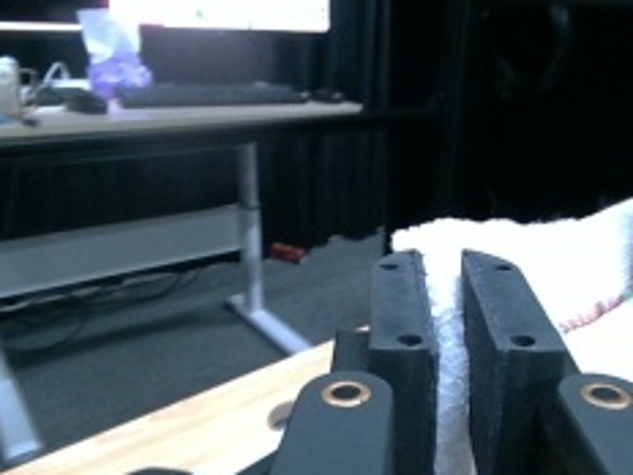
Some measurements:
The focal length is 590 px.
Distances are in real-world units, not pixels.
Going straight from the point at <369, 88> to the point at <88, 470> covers 2.27 m.
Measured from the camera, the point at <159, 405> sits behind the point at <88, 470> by 1.08 m.
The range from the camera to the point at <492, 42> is 1.48 m.
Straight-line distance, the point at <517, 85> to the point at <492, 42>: 0.13 m.
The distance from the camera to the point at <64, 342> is 1.85 m.
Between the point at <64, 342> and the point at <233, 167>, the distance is 0.81 m.
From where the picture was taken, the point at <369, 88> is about 2.55 m away.
